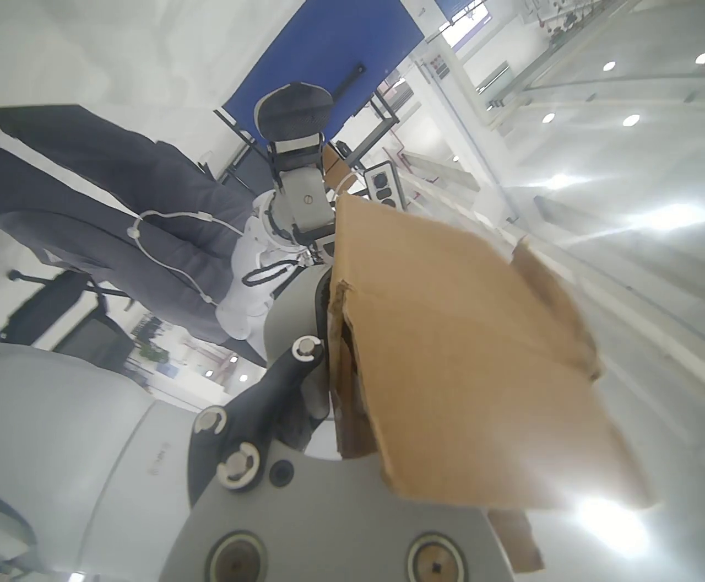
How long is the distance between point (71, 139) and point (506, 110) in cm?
637.9

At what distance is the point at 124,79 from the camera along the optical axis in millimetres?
221

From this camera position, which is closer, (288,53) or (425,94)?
(288,53)

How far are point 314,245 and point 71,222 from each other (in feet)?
2.28

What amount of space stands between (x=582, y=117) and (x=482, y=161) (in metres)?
1.68

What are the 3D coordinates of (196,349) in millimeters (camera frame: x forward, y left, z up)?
(4464, 2492, -1010)

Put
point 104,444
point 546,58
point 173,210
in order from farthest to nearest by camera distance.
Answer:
point 546,58 > point 173,210 > point 104,444

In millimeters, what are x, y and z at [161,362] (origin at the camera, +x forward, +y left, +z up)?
(4203, 2948, -1168)

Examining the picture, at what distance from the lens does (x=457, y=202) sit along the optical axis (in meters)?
6.22

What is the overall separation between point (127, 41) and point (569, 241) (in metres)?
6.23

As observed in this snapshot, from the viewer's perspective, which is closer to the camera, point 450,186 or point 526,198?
point 526,198

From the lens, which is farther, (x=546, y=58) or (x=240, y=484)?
(x=546, y=58)

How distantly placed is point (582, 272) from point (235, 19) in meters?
5.82

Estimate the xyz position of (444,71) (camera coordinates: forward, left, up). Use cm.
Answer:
(448.1, -180.9, 389.1)

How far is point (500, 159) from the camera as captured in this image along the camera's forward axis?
5081 millimetres

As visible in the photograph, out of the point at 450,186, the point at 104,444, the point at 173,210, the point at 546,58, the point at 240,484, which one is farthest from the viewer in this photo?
the point at 450,186

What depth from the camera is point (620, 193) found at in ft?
12.00

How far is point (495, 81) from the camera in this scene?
4.92m

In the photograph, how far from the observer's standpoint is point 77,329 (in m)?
1.37

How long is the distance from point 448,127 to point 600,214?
9.778 feet

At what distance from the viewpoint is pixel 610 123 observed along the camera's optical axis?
12.066ft

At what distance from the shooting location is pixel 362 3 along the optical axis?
45.4 cm

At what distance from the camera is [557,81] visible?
430.0cm
